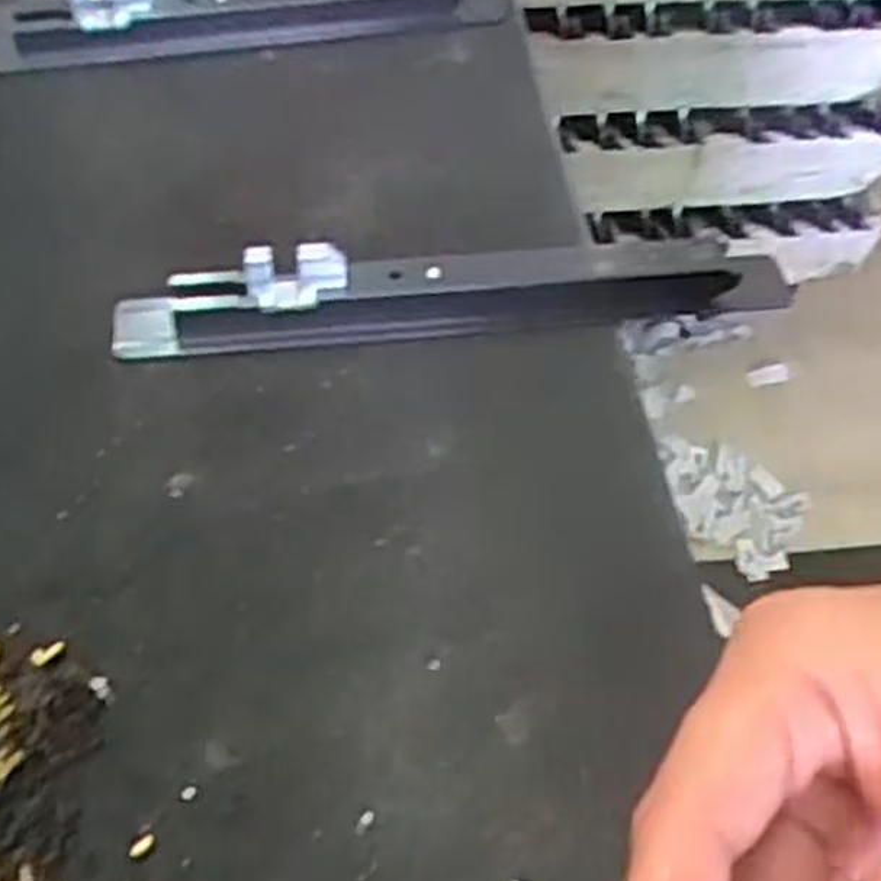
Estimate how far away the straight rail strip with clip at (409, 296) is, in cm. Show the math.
Endpoints: (113, 313), (769, 257)
True span: about 20.0 cm
Apparent span = sqrt((769 - 113)^2 + (313 - 257)^2) = 658 px
Focal length: about 1150 px
Depth = focal length * true span / apparent span = 1150 * 20.0 / 658 = 35.0 cm
